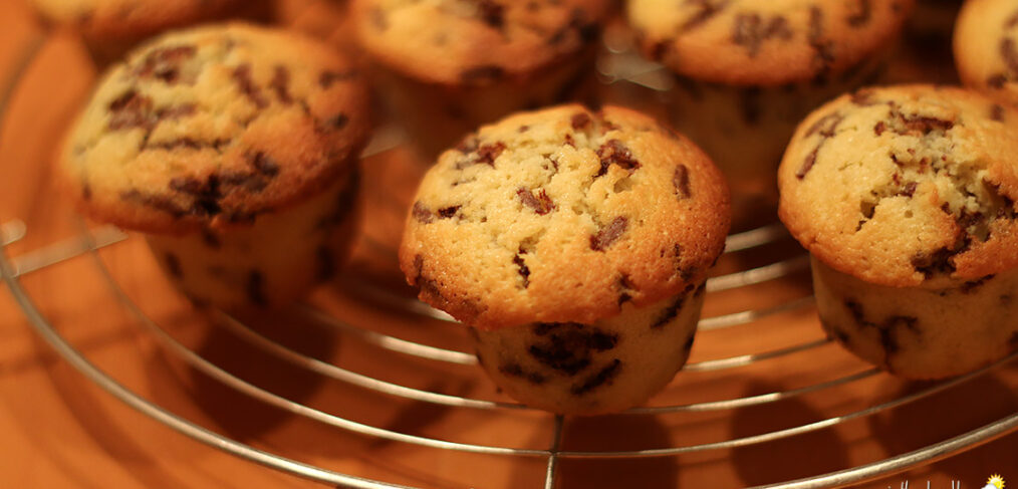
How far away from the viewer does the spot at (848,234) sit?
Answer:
~235 millimeters
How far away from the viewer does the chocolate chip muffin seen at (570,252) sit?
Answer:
~229 millimeters
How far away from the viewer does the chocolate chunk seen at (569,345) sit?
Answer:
~236 millimeters
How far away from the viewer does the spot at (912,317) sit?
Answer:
~242 millimeters
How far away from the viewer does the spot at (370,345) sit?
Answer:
~311 millimeters
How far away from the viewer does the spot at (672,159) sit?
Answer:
~249 millimeters
